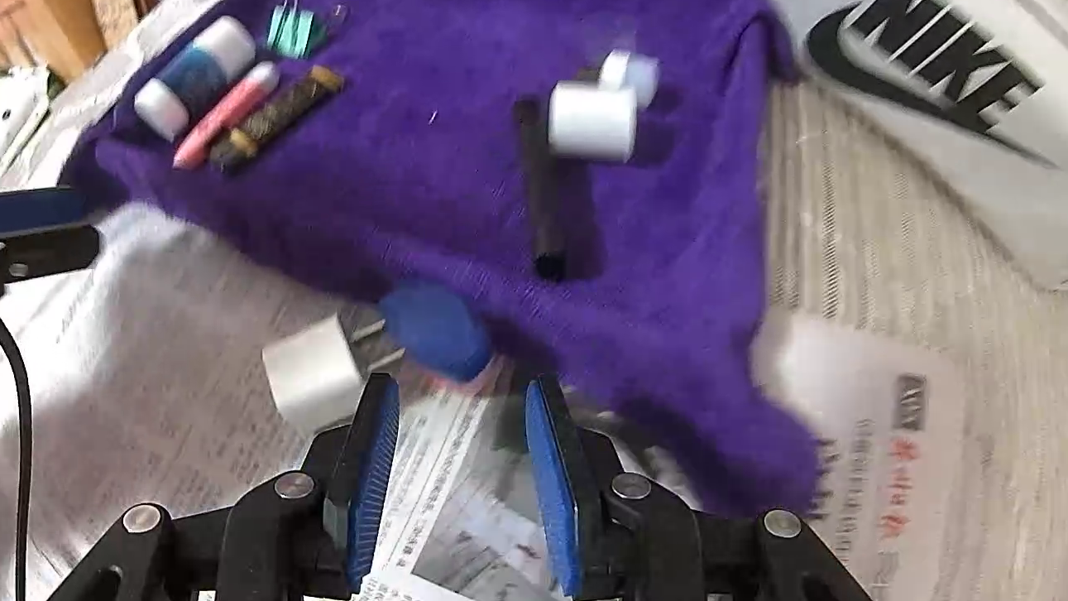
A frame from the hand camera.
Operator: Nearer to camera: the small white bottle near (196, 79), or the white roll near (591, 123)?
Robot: The nearer one is the white roll.
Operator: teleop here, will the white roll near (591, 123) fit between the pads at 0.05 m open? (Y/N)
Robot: Y
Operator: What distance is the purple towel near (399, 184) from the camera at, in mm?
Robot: Looks like 209 mm.
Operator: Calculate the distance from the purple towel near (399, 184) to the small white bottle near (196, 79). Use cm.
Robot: Estimated: 14.8 cm.
